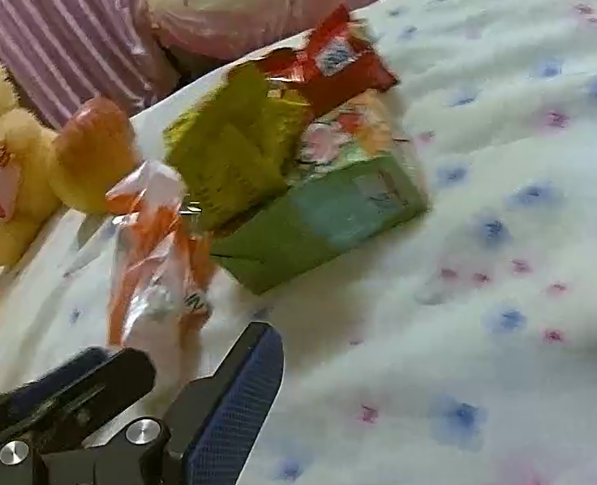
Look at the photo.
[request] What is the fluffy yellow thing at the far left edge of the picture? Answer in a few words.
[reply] A plush toy
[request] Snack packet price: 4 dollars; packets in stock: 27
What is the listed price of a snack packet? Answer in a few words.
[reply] 4 dollars
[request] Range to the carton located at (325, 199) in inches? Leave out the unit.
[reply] 7.1
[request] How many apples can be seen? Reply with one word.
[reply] One
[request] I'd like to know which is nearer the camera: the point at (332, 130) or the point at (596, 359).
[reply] point at (596, 359)
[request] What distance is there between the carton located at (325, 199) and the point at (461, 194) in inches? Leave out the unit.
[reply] 1.9
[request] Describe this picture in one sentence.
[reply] A black gripper reaches over a white cloth with blue and pink flowers, toward a green box, some shiny snack packets, an apple and a yellow plush toy.
